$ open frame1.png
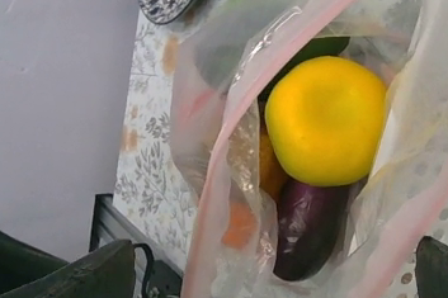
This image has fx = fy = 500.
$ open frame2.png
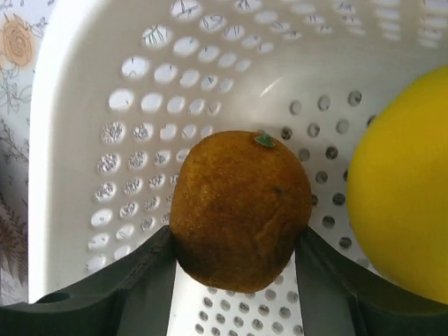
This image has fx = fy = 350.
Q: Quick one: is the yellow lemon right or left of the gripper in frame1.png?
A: right
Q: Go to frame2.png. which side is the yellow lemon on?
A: right
